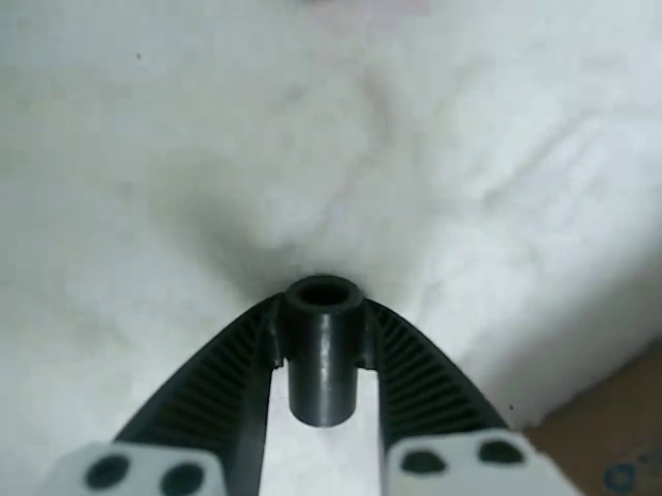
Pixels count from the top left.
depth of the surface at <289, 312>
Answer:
around 11.4 centimeters
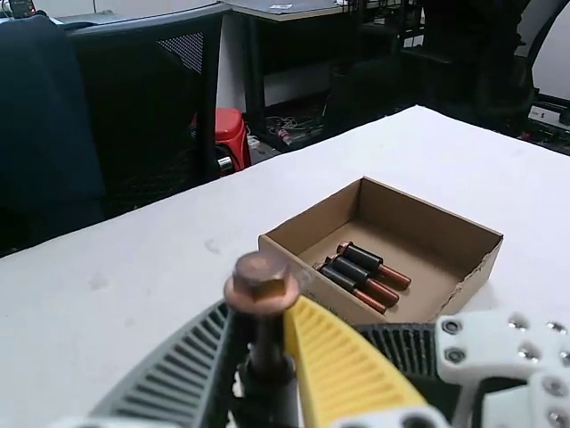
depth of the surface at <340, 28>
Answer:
around 268.1 centimeters
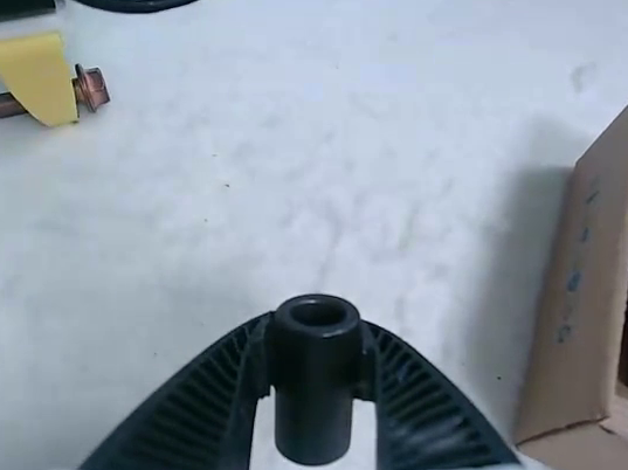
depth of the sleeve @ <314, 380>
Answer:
around 11.9 centimeters
